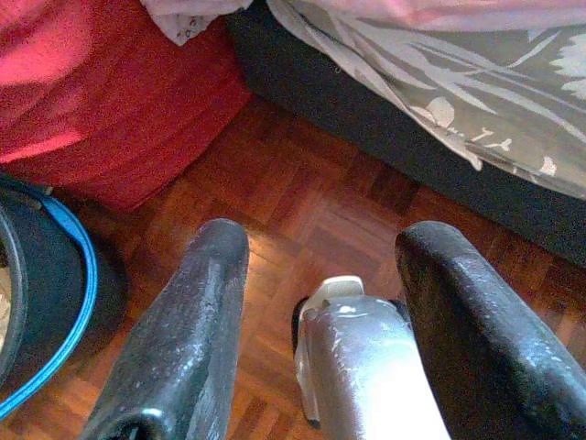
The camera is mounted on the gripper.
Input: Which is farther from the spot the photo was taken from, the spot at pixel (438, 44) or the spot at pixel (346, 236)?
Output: the spot at pixel (346, 236)
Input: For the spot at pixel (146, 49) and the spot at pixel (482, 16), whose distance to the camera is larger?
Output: the spot at pixel (146, 49)
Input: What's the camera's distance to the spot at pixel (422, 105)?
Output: 38.6 cm
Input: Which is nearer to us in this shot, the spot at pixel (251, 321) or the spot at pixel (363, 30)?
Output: the spot at pixel (363, 30)
